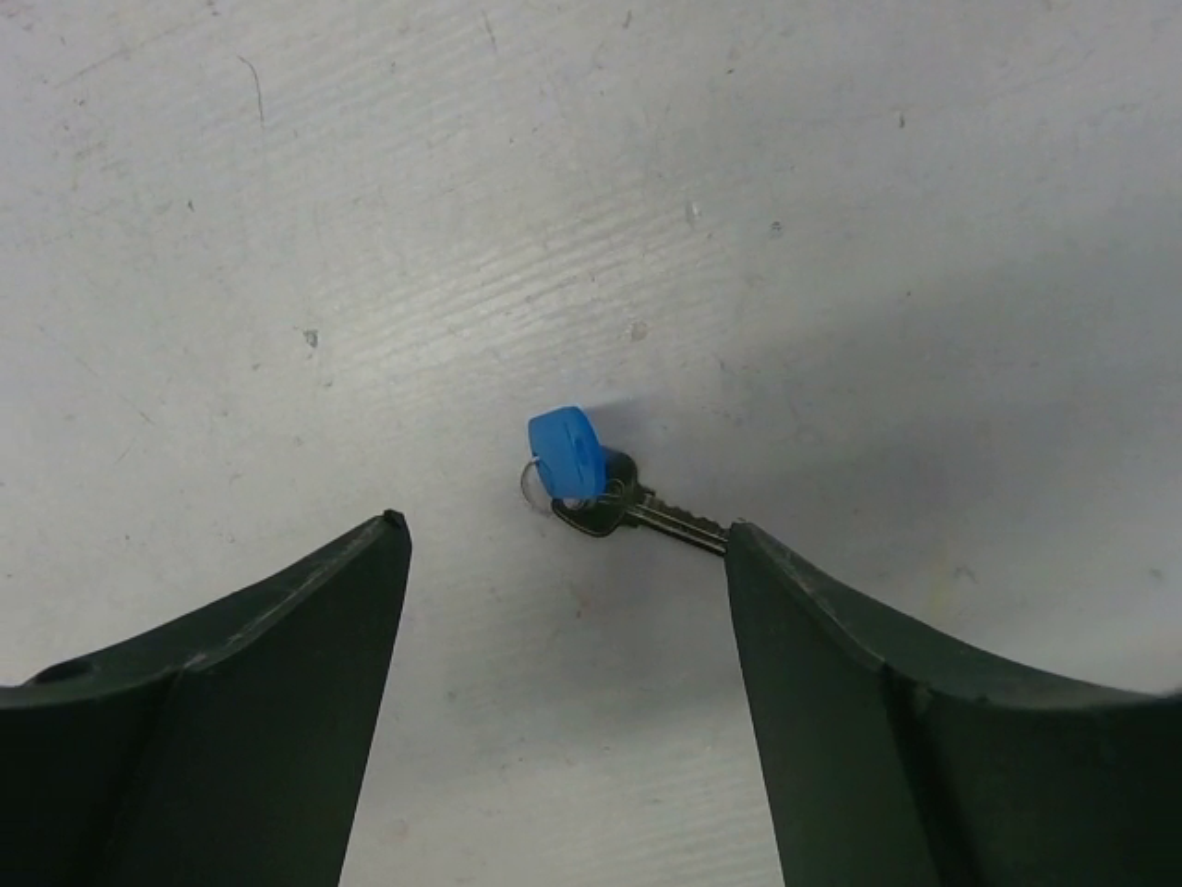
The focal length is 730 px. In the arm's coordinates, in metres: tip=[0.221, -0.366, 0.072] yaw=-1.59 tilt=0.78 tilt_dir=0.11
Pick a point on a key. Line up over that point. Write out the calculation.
Key: pixel (630, 503)
Going straight down, the gripper lands at: (583, 507)
Offset right in the picture ≈ 0.010 m
Offset up in the picture ≈ -0.004 m
Picture right, in the arm's axes = (cos(yaw), sin(yaw)) = (cos(-1.59), sin(-1.59)) = (-0.019, -1.000)
Picture up, in the arm's axes = (-sin(yaw), cos(yaw)) = (1.000, -0.019)
Move = offset right × picture right + offset up × picture up = 0.010 × (-0.019, -1.000) + (-0.004) × (1.000, -0.019) = (-0.004, -0.010) m
Goal = tip + move = (0.221, -0.366) + (-0.004, -0.010) = (0.217, -0.376) m
Distance to move = √((-0.004)² + (-0.010)²) = 0.011 m
Lined up before the move (within 0.02 m)? 0.011 < 0.02, so yes
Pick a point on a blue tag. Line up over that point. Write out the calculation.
Blue tag: pixel (564, 444)
Going straight down, the gripper lands at: (583, 507)
Offset right in the picture ≈ -0.004 m
Offset up in the picture ≈ 0.015 m
Picture right, in the arm's axes = (cos(yaw), sin(yaw)) = (cos(-1.59), sin(-1.59)) = (-0.019, -1.000)
Picture up, in the arm's axes = (-sin(yaw), cos(yaw)) = (1.000, -0.019)
Move = offset right × picture right + offset up × picture up = -0.004 × (-0.019, -1.000) + 0.015 × (1.000, -0.019) = (0.015, 0.004) m
Goal = tip + move = (0.221, -0.366) + (0.015, 0.004) = (0.236, -0.362) m
Distance to move = √(0.015² + 0.004²) = 0.016 m
Lined up before the move (within 0.02 m)? 0.016 < 0.02, so yes
